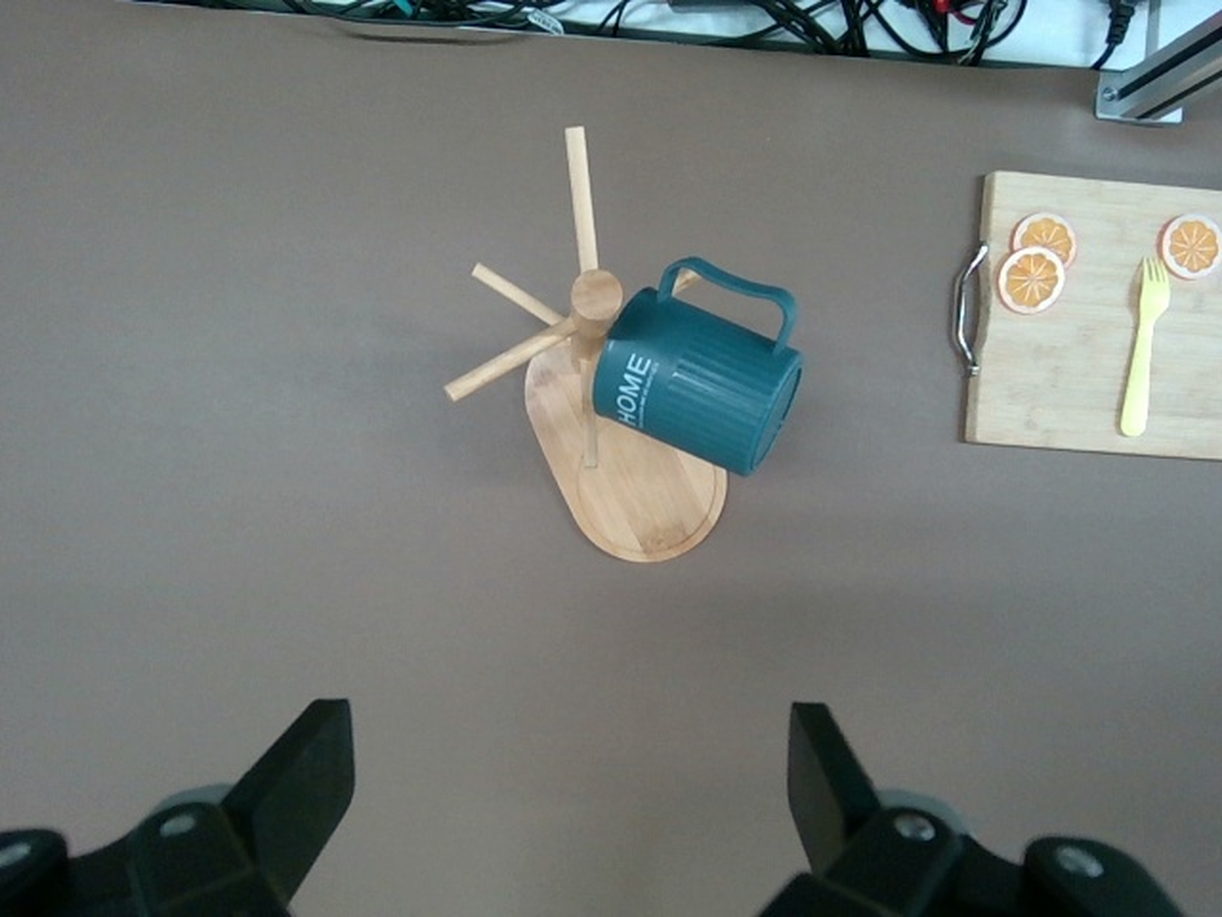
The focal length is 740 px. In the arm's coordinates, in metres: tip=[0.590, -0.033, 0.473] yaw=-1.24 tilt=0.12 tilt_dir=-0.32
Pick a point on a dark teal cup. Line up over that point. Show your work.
Dark teal cup: at (684, 377)
Where the gripper would land: (567, 542)
Error right in the image ≈ 0.063 m
Error up in the image ≈ 0.110 m
Image right, in the arm's axes = (cos(yaw), sin(yaw)) = (cos(-1.24), sin(-1.24)) = (0.325, -0.946)
Image up, in the arm's axes = (-sin(yaw), cos(yaw)) = (0.946, 0.325)
Move = error right × image right + error up × image up = 0.063 × (0.325, -0.946) + 0.110 × (0.946, 0.325) = (0.125, -0.024) m
New position = tip + move = (0.590, -0.033) + (0.125, -0.024) = (0.715, -0.057) m
Distance to move = √(0.125² + (-0.024)²) = 0.127 m
Already lined up (within 0.02 m)? 0.127 ≥ 0.02, so no
